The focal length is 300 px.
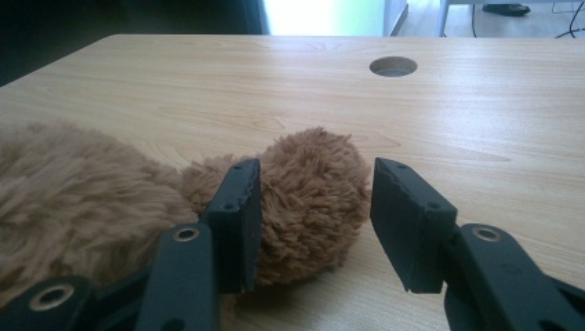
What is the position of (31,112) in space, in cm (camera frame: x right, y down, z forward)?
(-32.2, -6.5, 36.7)

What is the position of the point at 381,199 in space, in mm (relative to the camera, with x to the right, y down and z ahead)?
(27, 11, 92)

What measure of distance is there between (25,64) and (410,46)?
1.270 metres

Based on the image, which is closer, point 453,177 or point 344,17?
point 453,177

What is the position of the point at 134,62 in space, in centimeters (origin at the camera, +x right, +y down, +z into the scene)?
(-23.7, -15.4, 44.9)

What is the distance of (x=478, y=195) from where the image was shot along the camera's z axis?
7.38 inches

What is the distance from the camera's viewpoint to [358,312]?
0.477ft

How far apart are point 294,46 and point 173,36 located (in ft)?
0.819

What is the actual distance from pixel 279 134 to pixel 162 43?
1.182 ft

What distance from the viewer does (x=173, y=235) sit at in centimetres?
6.6

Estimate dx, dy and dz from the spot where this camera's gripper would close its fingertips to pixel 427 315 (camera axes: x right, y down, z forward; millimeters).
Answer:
(55, 64, 28)

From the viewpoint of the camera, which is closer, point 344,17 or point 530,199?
point 530,199

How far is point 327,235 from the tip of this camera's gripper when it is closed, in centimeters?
2.1

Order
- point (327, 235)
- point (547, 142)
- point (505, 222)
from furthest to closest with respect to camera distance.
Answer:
point (547, 142)
point (505, 222)
point (327, 235)

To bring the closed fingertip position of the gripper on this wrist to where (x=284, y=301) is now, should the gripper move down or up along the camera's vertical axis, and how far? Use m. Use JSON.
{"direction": "down", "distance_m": 0.064}

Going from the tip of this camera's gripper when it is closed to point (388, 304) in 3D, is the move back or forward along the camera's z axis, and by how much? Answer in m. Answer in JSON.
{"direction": "forward", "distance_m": 0.034}

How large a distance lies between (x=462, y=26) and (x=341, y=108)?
1.970 meters

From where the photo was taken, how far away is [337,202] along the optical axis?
4.47 inches

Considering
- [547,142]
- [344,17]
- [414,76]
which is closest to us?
[547,142]

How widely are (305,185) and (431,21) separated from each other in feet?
7.519

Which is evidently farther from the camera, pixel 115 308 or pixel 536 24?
pixel 536 24

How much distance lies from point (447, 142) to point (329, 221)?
0.523 feet

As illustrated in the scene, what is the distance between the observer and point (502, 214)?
0.175 metres

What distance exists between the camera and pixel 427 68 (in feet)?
1.028

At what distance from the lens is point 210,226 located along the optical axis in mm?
70

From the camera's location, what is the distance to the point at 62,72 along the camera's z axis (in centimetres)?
46.4

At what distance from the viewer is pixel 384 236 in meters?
0.091
